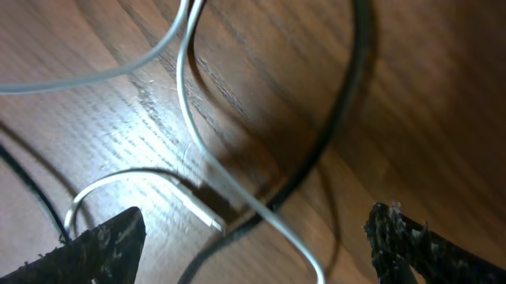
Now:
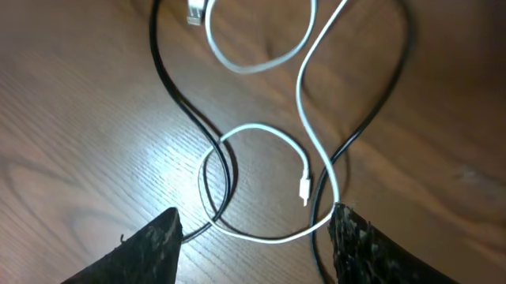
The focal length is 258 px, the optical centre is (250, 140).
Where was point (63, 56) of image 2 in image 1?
out of view
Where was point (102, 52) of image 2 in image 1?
out of view
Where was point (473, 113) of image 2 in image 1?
out of view
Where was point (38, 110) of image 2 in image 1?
out of view
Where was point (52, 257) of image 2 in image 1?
out of view
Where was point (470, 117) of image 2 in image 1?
out of view
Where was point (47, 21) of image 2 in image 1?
out of view
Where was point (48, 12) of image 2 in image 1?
out of view
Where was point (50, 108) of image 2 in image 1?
out of view
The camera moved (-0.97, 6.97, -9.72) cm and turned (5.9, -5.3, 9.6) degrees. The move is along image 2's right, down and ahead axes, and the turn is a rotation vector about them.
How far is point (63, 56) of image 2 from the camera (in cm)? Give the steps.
Match in image 1: out of view, so can't triangulate
Estimated depth: about 24.7 cm
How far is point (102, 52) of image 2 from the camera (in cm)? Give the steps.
Match in image 1: out of view, so can't triangulate
Estimated depth: about 23.9 cm
